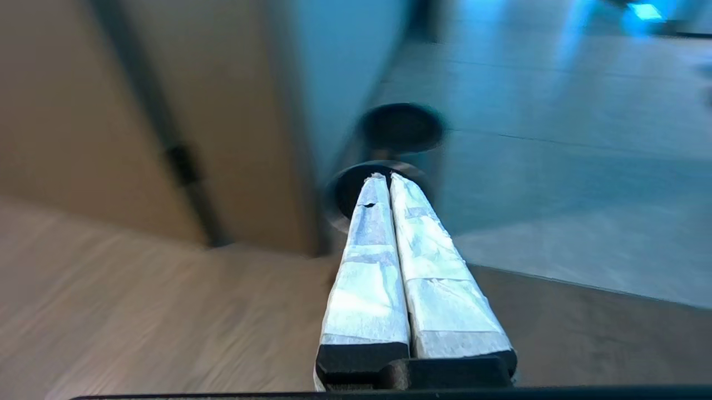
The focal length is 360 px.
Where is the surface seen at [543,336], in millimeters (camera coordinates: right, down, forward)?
(408, 285, 789)

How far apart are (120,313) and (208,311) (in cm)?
20.5

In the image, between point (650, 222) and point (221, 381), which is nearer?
point (221, 381)

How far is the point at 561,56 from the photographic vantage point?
5.840ft

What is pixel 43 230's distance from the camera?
1037 millimetres

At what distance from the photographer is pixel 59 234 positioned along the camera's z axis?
3.366 feet

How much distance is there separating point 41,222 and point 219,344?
2.348ft

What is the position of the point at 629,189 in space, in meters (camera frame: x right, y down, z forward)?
(0.831, -0.050, 1.098)

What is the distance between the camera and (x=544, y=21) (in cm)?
212.7

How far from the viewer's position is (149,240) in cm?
100.3

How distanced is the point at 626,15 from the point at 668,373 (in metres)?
2.249

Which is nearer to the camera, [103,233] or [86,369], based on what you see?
[86,369]

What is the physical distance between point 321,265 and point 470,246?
39.7 cm

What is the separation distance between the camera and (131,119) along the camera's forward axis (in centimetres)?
69.4

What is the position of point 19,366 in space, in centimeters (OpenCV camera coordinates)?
(-72.0, 34.3, 77.8)

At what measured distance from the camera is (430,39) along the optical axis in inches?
76.62

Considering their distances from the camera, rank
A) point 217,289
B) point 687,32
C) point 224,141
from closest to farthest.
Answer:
point 224,141 → point 217,289 → point 687,32

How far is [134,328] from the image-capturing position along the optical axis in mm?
824

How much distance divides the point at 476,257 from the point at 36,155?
3.611 ft

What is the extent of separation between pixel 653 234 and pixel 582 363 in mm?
473

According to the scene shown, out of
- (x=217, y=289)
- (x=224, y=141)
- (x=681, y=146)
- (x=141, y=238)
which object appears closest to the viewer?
(x=224, y=141)

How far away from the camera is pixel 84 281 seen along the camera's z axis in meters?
0.911

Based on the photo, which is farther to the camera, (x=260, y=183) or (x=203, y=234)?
(x=203, y=234)
